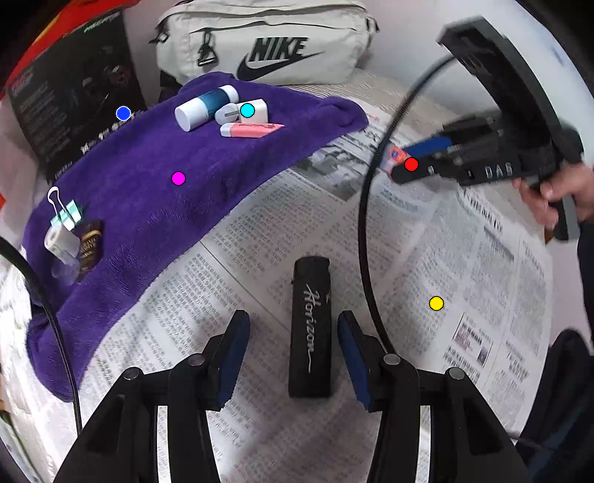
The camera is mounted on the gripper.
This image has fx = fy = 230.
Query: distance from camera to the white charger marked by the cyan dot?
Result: 7.6 inches
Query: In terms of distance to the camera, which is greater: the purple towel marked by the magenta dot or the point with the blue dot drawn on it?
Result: the point with the blue dot drawn on it
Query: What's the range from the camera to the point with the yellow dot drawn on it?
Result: 4.9 inches
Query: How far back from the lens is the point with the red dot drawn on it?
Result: 6.1 inches
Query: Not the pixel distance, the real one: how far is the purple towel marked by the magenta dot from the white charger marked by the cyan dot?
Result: 3.8 inches
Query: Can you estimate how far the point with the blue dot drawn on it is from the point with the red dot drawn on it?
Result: 16.2 inches
